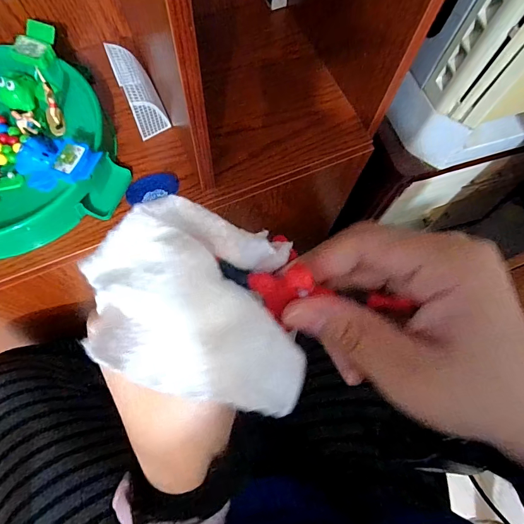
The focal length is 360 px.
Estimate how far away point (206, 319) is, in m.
0.12
